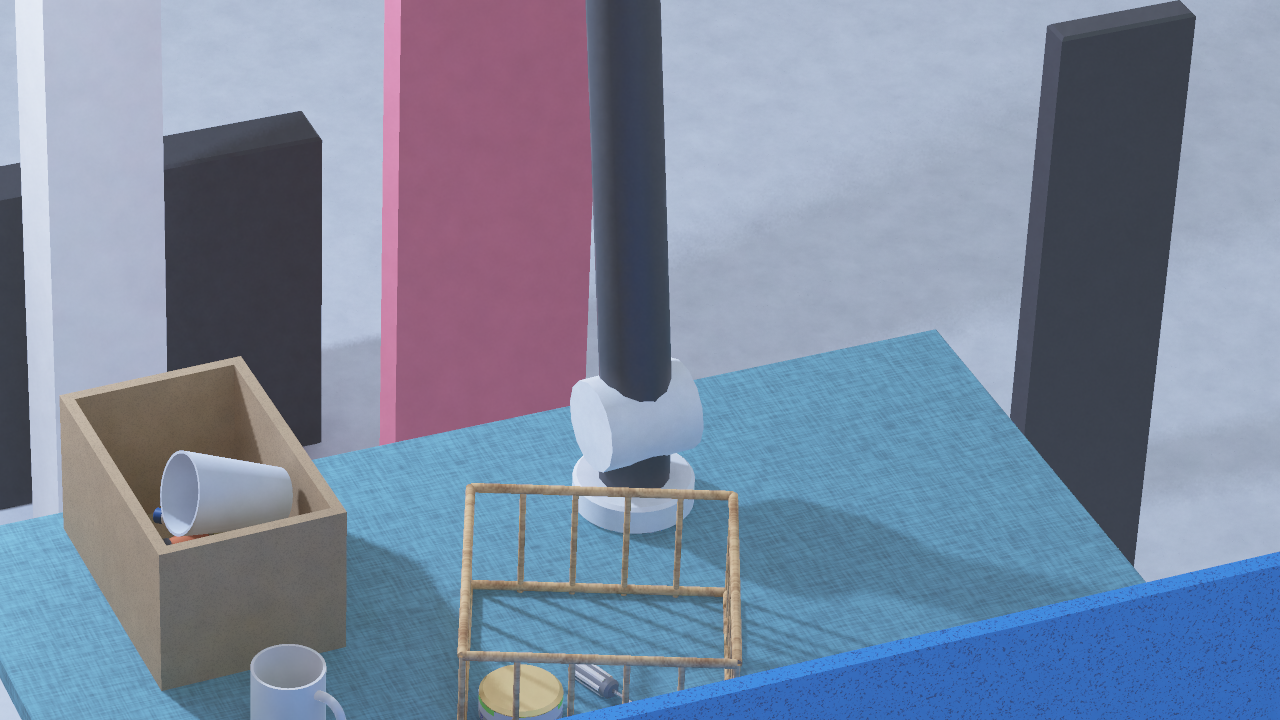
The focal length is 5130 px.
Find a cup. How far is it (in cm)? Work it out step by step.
Pixel: (221, 494)
Edge pixels: (160, 490), (290, 511)
Apparent size = √((290 − 160)² + (511 − 490)²) = 132 px
Actual size ≈ 13.5 cm
Distance from the camera = focal length × actual size / apparent size = 5130 × 13.5 / 132 = 524.7 cm
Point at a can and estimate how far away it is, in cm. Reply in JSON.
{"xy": [533, 694], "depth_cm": 514.0}
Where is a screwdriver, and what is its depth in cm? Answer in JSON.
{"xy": [597, 680], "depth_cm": 518.9}
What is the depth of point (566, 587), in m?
5.333
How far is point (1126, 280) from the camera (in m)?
6.343
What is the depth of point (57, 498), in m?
6.634
